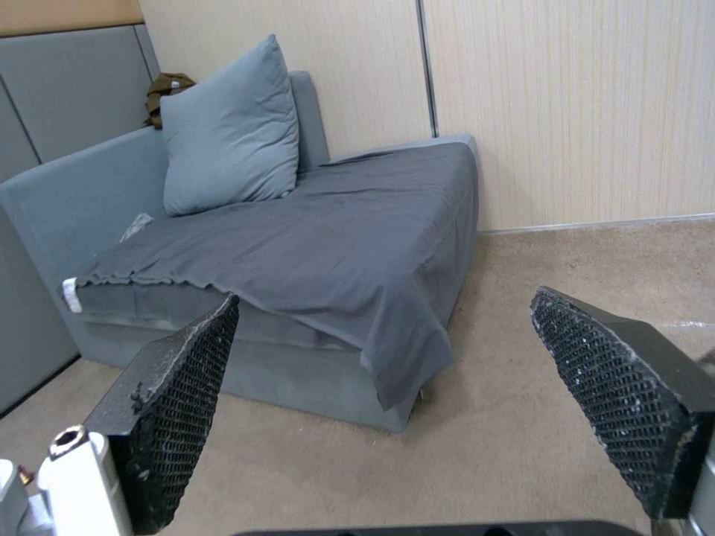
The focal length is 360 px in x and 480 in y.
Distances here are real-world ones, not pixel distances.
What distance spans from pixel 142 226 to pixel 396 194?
3.469 ft

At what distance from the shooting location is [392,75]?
3.987ft

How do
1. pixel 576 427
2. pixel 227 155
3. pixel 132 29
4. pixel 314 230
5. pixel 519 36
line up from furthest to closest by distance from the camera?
pixel 132 29 → pixel 227 155 → pixel 519 36 → pixel 314 230 → pixel 576 427

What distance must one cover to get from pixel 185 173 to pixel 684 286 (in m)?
1.493

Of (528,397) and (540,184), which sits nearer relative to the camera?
(528,397)

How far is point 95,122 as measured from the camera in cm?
143.7

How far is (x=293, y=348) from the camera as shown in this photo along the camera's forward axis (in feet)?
2.502

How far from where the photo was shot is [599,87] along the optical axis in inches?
38.49

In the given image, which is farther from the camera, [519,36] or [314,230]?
[519,36]

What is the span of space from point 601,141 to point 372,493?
95.7 centimetres

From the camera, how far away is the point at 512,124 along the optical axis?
43.82 inches

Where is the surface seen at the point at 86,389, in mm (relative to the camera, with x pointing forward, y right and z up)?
(1172, -878, -285)

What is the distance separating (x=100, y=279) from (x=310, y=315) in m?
0.731

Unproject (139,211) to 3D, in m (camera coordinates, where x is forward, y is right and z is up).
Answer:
(1.422, -0.851, 0.180)

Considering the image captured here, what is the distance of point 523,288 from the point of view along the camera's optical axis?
3.228ft

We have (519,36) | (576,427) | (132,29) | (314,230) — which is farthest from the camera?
(132,29)

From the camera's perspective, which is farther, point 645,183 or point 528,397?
point 645,183

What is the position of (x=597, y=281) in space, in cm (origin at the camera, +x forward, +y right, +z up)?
(92.1, 61.4, -1.7)

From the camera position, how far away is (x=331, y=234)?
799 mm

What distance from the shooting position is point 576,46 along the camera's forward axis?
37.97 inches

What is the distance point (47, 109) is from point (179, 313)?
949 millimetres

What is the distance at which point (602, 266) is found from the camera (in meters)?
0.962

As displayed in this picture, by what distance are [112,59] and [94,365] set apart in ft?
3.076
